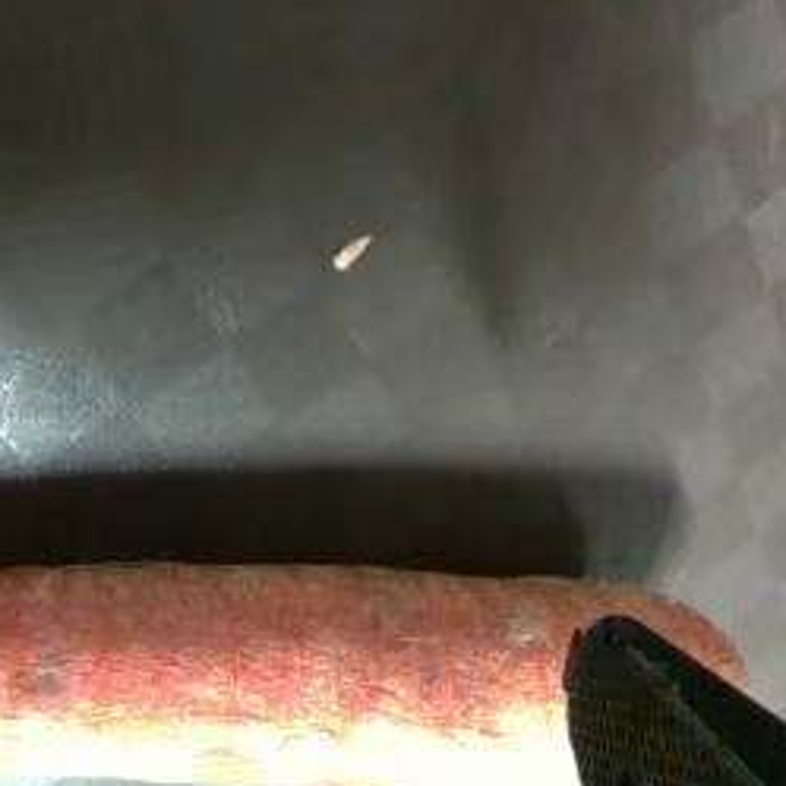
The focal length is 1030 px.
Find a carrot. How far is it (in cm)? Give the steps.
Position in the image: (282, 677)
Edges: (141, 778), (151, 567)
Apparent size = sqrt((151 - 141)^2 + (778 - 567)^2) = 211 px
Real size ≈ 2.1 cm
Distance from the camera = focal length * real size / apparent size = 1030 * 2.1 / 211 = 10.3 cm
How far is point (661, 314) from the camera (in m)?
0.128
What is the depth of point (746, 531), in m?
0.147
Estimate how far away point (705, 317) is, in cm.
13.0
